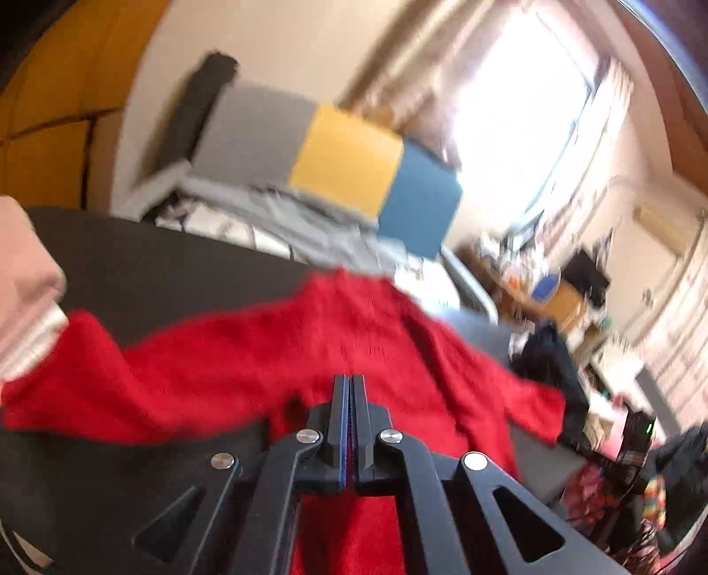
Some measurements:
Any red knit sweater in view? Answer yes or no.
Answer:
yes
Check whether the distance from the camera to the dark round table at x=155, y=266 is below 200 millimeters. Answer yes or no.
Answer:
no
